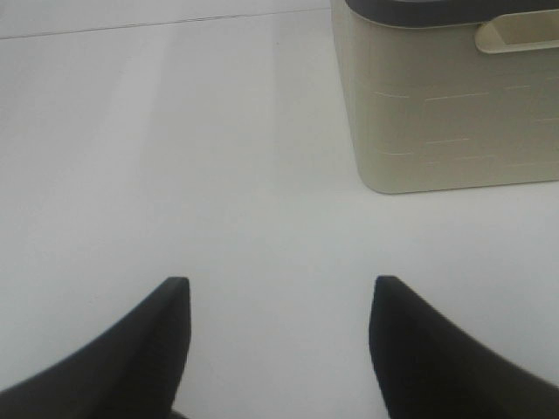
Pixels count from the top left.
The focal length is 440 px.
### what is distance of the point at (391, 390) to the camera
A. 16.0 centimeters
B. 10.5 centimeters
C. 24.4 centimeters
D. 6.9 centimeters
B

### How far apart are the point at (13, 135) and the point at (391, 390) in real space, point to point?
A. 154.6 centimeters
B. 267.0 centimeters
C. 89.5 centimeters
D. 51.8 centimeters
D

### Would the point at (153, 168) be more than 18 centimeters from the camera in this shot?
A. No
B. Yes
B

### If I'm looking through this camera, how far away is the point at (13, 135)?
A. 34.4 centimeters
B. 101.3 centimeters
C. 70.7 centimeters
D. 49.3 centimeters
D

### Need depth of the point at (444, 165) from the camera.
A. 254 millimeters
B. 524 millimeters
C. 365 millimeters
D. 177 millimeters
C

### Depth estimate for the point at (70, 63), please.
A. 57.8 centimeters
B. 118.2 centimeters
A

